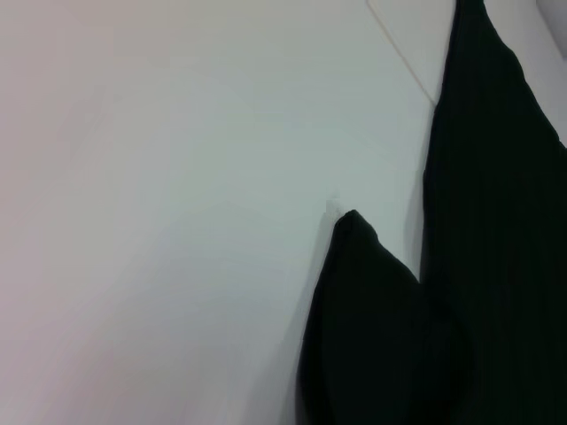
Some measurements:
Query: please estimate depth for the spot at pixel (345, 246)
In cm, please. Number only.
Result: 24.9
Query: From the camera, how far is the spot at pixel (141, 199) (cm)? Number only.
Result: 17.7
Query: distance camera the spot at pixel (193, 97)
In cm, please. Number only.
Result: 21.1
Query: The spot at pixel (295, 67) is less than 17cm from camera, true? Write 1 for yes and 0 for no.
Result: 0
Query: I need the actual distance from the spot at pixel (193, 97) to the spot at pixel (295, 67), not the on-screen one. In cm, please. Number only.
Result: 8.1
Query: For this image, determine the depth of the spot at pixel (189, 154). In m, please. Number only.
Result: 0.199
